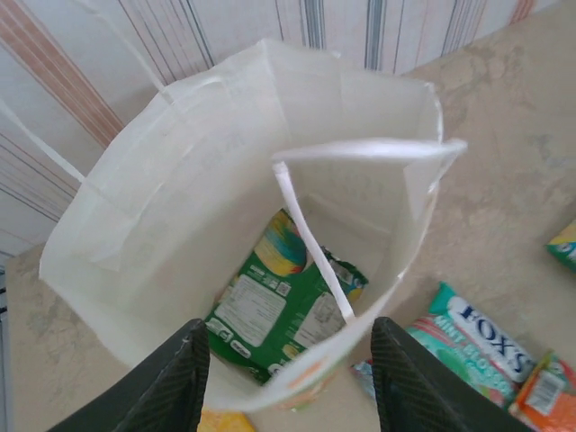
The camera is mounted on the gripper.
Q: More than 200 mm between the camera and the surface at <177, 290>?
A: Yes.
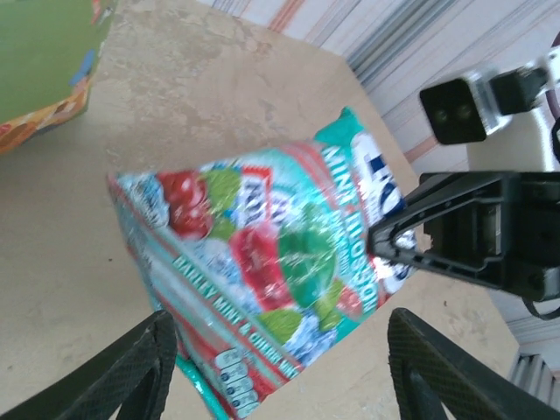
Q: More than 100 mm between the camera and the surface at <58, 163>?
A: Yes.
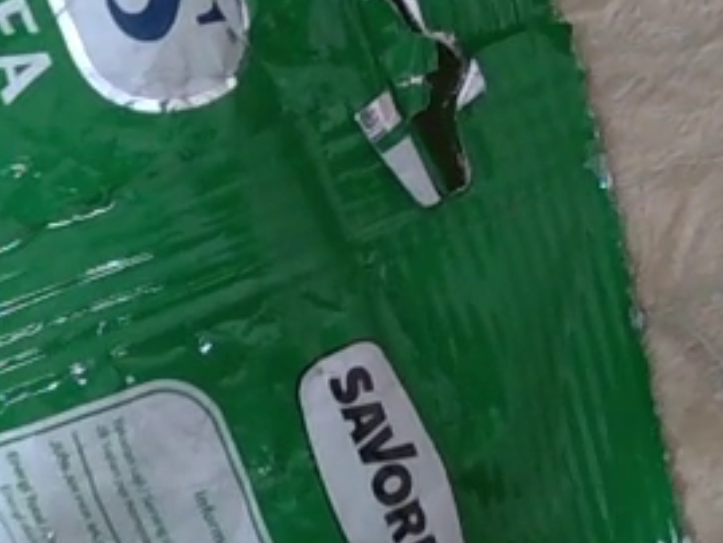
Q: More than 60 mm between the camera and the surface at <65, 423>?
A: Yes.
